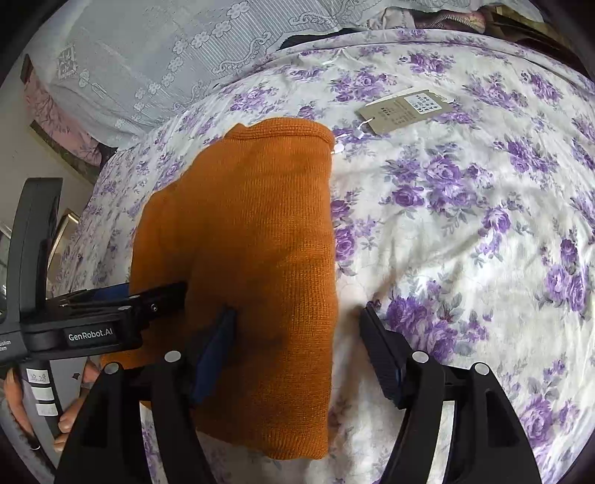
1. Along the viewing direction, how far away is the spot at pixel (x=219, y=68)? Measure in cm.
Depth: 39.4 centimeters.
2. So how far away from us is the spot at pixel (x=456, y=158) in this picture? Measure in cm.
12.5 centimeters from the camera.
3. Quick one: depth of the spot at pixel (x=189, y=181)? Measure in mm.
146 millimeters, roughly.
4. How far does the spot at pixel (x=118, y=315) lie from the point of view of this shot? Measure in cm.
The camera is 7.8 centimeters from the spot at pixel (x=118, y=315).
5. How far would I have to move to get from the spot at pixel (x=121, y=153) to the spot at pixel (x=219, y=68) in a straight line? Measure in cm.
My estimate is 57.8 centimeters.
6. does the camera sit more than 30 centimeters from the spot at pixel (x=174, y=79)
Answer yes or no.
yes
